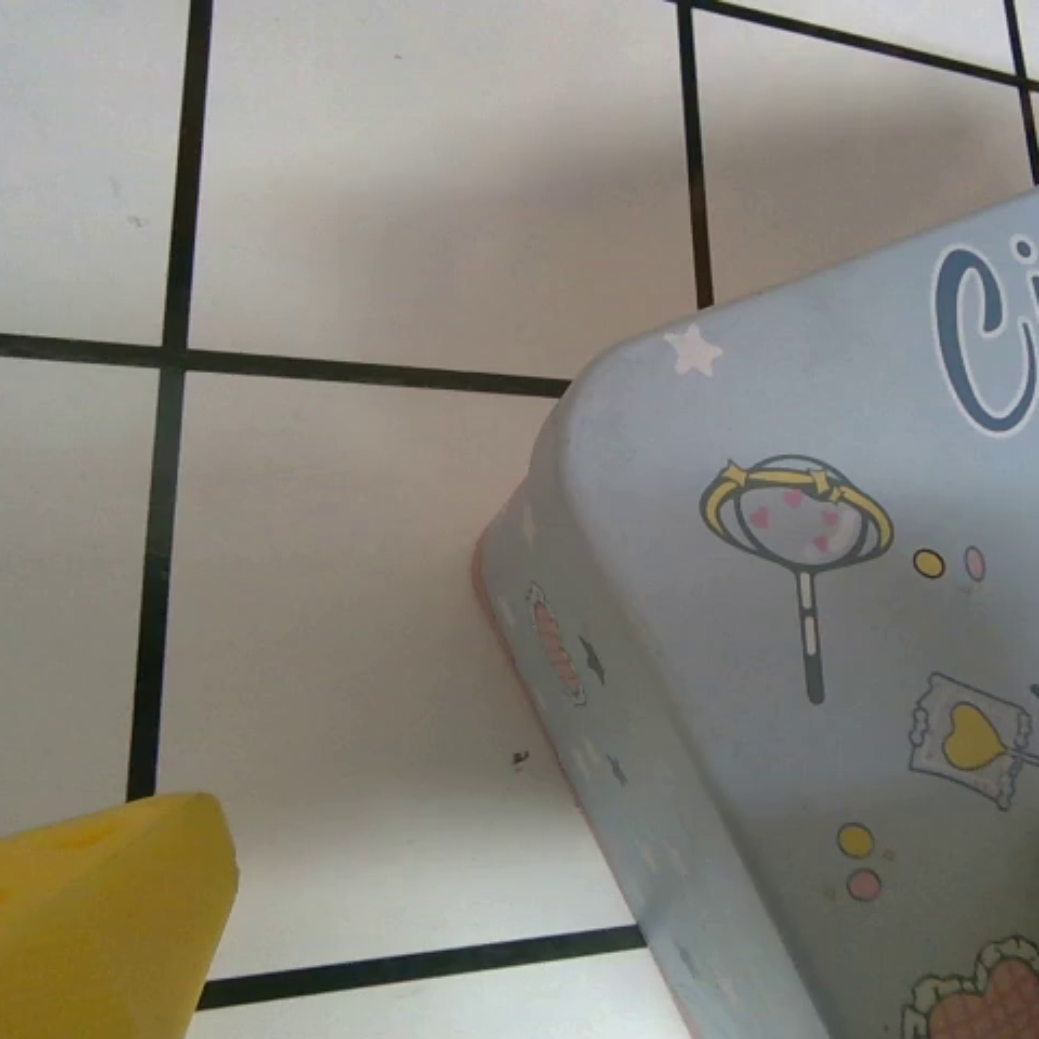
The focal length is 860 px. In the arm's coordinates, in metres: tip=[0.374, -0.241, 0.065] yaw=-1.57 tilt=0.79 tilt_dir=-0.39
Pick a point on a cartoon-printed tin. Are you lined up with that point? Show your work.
Cartoon-printed tin: at (936, 542)
Going straight down, the gripper lands at: (653, 836)
Offset right in the picture ~ 0.026 m
Offset up in the picture ~ 0.031 m
Picture right, in the arm's axes = (cos(yaw), sin(yaw)) = (cos(-1.57), sin(-1.57)) = (0.001, -1.000)
Picture up, in the arm's axes = (-sin(yaw), cos(yaw)) = (1.000, 0.001)
Move = offset right * picture right + offset up * picture up = 0.026 * (0.001, -1.000) + 0.031 * (1.000, 0.001) = (0.031, -0.026) m
Goal = tip + move = (0.374, -0.241) + (0.031, -0.026) = (0.405, -0.267) m
Distance to move = sqrt(0.031**2 + (-0.026)**2) = 0.040 m
Lined up (within 0.02 m)? 0.040 >= 0.02, so no
